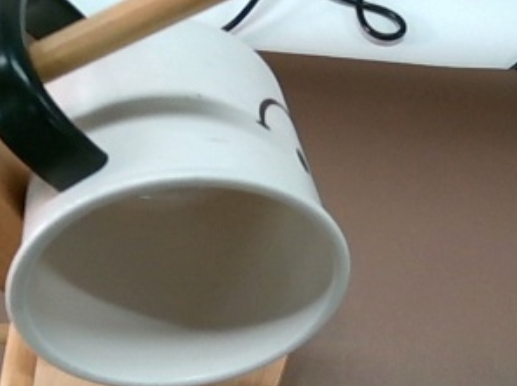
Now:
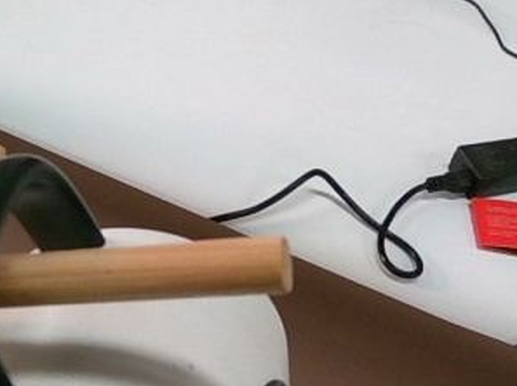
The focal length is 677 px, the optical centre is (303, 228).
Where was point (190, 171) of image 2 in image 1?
hidden
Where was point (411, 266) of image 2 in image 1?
[394, 28]
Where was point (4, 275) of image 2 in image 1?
[41, 54]
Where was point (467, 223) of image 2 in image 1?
out of view
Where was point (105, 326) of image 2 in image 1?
[127, 87]
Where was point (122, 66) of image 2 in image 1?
out of view
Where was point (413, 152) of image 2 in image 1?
out of view
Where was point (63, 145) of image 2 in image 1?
hidden
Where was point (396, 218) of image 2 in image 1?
out of view
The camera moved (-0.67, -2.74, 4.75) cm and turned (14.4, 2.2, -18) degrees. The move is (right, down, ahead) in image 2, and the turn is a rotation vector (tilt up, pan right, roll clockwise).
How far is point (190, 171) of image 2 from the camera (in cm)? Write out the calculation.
In image 1: hidden, so can't triangulate
Estimated depth ~ 58.3 cm
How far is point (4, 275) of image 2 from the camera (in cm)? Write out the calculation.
In image 1: (41, 54)
Lens distortion: small
With the camera's turn undone = (41, 54) rotated by (-14.4, -2.2, 18) degrees = (63, 151)
Parallax in y = 151 - 275 = -124 px
Pixels from centre = 151 - 228 = -77 px
Depth = (focal length * move down - pixels from centre * move ahead) / parallax = (677 * (-2.74) - (-77) * 4.75) / (-124) = (-1854.98 - (-365.75)) / (-124) = -1489.23 / (-124) = 12.0 cm
